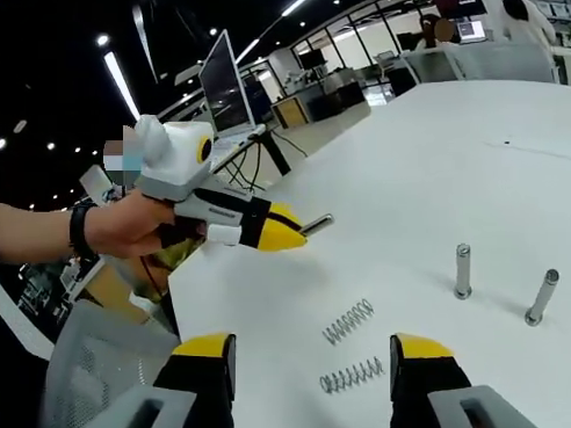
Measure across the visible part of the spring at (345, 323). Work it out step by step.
Actual size ≈ 5.4 cm
Opposite edges: (326, 339), (370, 304)
Apparent size = √((370 - 326)² + (339 - 304)²) = 56 px
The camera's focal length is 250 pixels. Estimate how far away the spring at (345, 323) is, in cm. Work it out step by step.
Depth = focal length · actual size / apparent size = 250 · 5.4 / 56 = 24.1 cm
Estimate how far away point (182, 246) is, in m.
0.922
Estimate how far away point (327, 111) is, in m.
4.744
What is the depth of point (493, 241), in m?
0.204
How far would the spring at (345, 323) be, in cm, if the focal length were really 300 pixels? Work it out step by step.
Depth = focal length · actual size / apparent size = 300 · 5.4 / 56 = 28.9 cm
